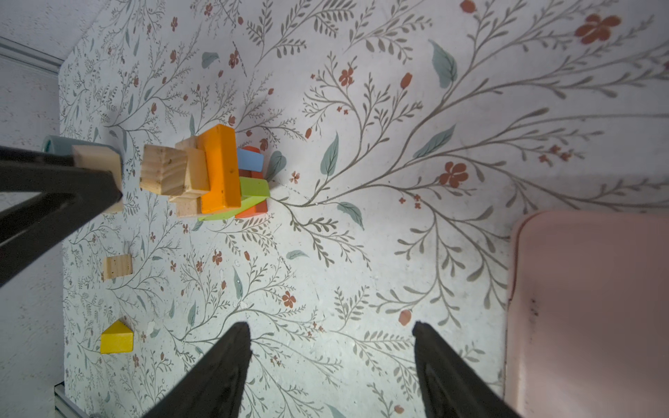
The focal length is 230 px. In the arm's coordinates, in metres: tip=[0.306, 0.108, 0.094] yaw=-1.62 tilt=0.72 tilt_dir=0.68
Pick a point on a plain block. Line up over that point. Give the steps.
Plain block: pixel (117, 266)
Where the gripper would land: (389, 284)
Gap right in the image ≈ -0.408 m
Gap up in the image ≈ -0.023 m (as if seen from straight overhead; perspective puts the point's pixel above the landing spot)
Image right, in the arm's axes = (cos(yaw), sin(yaw)) = (cos(-1.62), sin(-1.62)) = (-0.049, -0.999)
Image up, in the arm's axes = (-sin(yaw), cos(yaw)) = (0.999, -0.049)
Move = gap right · image right + gap up · image up = -0.408 · (-0.049, -0.999) + (-0.023) · (0.999, -0.049) = (-0.003, 0.409) m
New position = tip + move = (0.306, 0.108) + (-0.003, 0.409) = (0.303, 0.517) m
Distance to move = √((-0.003)² + 0.409²) = 0.409 m
Already lined up (within 0.02 m)? 0.409 ≥ 0.02, so no
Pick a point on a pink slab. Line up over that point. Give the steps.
Pink slab: pixel (586, 311)
Where the gripper would land: (389, 284)
Gap right in the image ≈ 0.090 m
Gap up in the image ≈ 0.008 m (as if seen from straight overhead; perspective puts the point's pixel below the landing spot)
Image right, in the arm's axes = (cos(yaw), sin(yaw)) = (cos(-1.62), sin(-1.62)) = (-0.049, -0.999)
Image up, in the arm's axes = (-sin(yaw), cos(yaw)) = (0.999, -0.049)
Move = gap right · image right + gap up · image up = 0.090 · (-0.049, -0.999) + 0.008 · (0.999, -0.049) = (0.004, -0.090) m
New position = tip + move = (0.306, 0.108) + (0.004, -0.090) = (0.310, 0.018) m
Distance to move = √(0.004² + (-0.090)²) = 0.090 m
Already lined up (within 0.02 m)? 0.090 ≥ 0.02, so no
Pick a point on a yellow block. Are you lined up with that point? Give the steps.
Yellow block: pixel (117, 338)
Where the gripper would land: (389, 284)
Gap right in the image ≈ -0.413 m
Gap up in the image ≈ -0.124 m
Image right, in the arm's axes = (cos(yaw), sin(yaw)) = (cos(-1.62), sin(-1.62)) = (-0.049, -0.999)
Image up, in the arm's axes = (-sin(yaw), cos(yaw)) = (0.999, -0.049)
Move = gap right · image right + gap up · image up = -0.413 · (-0.049, -0.999) + (-0.124) · (0.999, -0.049) = (-0.104, 0.419) m
New position = tip + move = (0.306, 0.108) + (-0.104, 0.419) = (0.202, 0.527) m
Distance to move = √((-0.104)² + 0.419²) = 0.432 m
Lined up (within 0.02 m)? 0.432 ≥ 0.02, so no
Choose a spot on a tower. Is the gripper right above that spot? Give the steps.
Tower: pixel (220, 170)
Where the gripper would land: (389, 284)
Gap right in the image ≈ -0.102 m
Gap up in the image ≈ 0.077 m
Image right, in the arm's axes = (cos(yaw), sin(yaw)) = (cos(-1.62), sin(-1.62)) = (-0.049, -0.999)
Image up, in the arm's axes = (-sin(yaw), cos(yaw)) = (0.999, -0.049)
Move = gap right · image right + gap up · image up = -0.102 · (-0.049, -0.999) + 0.077 · (0.999, -0.049) = (0.082, 0.098) m
New position = tip + move = (0.306, 0.108) + (0.082, 0.098) = (0.388, 0.206) m
Distance to move = √(0.082² + 0.098²) = 0.128 m
Lined up (within 0.02 m)? 0.128 ≥ 0.02, so no
